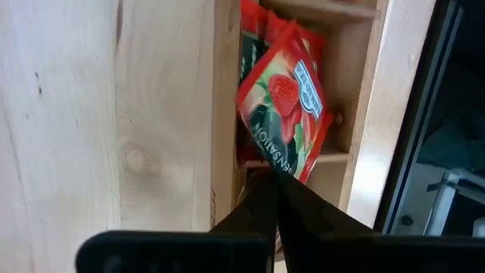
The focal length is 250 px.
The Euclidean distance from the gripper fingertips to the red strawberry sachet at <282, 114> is 1.2 inches.
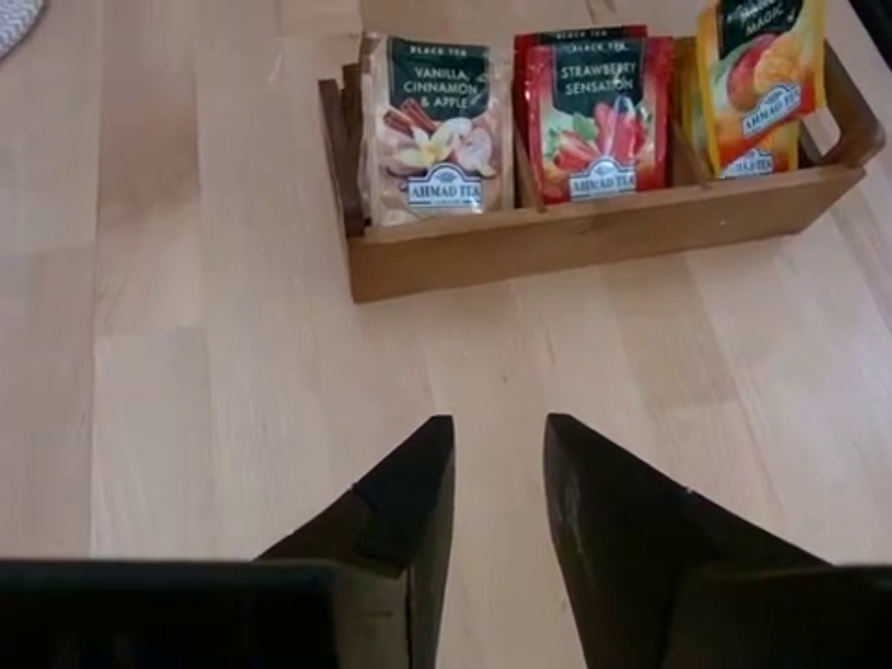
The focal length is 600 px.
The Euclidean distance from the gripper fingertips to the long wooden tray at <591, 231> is 7.2 inches.
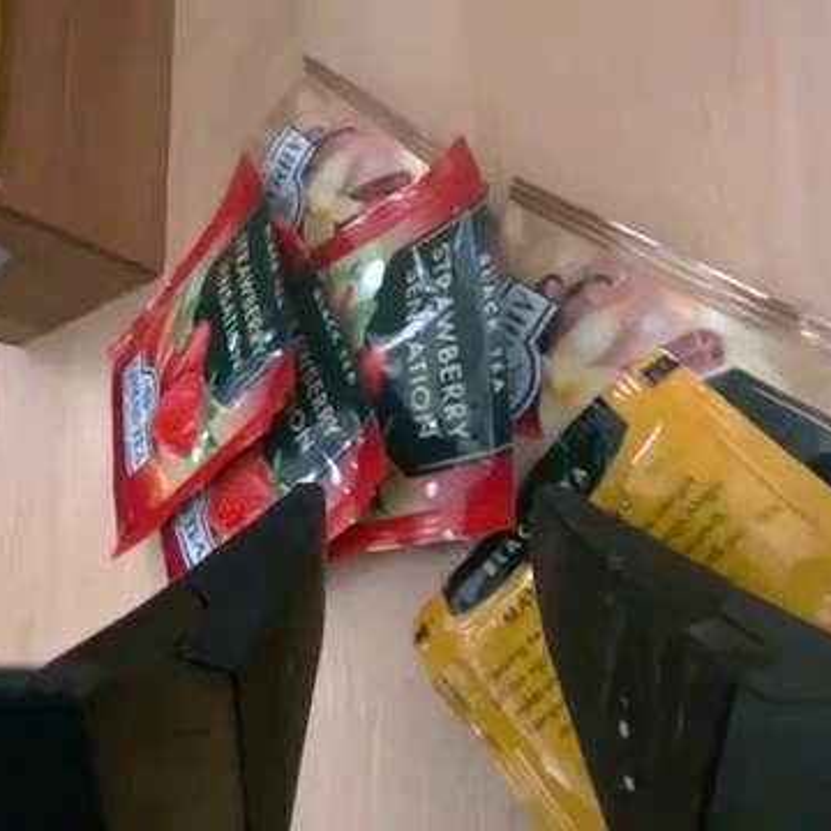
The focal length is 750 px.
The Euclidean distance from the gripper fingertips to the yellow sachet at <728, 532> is 1.6 inches.
